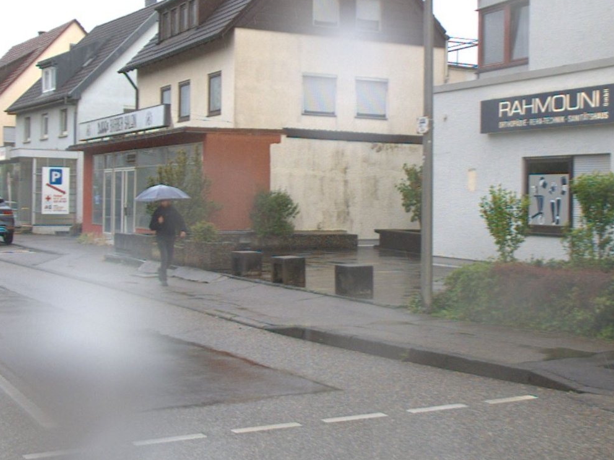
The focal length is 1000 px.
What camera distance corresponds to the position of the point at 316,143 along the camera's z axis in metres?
28.1

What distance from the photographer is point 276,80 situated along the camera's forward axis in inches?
1210

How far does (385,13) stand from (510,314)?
2211 cm

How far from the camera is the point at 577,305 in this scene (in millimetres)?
10835

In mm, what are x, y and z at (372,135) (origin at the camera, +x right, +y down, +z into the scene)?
(1902, -2618, 28852)

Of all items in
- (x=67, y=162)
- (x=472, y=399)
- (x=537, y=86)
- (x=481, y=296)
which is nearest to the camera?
(x=472, y=399)

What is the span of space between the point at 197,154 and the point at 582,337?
14.6 meters

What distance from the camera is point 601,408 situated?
7.51m

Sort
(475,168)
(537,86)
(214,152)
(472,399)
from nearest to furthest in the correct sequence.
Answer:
1. (472,399)
2. (537,86)
3. (475,168)
4. (214,152)

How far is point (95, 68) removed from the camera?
46746 millimetres

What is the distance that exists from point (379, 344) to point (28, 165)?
41735mm

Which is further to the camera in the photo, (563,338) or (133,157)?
(133,157)

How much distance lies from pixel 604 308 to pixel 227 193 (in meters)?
17.4

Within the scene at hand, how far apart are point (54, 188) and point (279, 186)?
66.7 ft

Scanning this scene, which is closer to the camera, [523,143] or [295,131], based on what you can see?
[523,143]

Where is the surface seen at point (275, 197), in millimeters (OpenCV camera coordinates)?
(-846, -836, 27068)

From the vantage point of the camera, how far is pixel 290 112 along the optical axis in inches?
1221

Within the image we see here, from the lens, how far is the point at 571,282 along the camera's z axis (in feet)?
35.9

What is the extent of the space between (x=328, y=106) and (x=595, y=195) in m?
18.5

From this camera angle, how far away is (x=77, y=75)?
4864 cm

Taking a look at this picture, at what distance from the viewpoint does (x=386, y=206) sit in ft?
95.7

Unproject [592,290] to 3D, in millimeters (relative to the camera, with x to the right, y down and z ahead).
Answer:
(3045, 620, 10645)

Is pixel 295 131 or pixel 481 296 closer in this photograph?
pixel 481 296
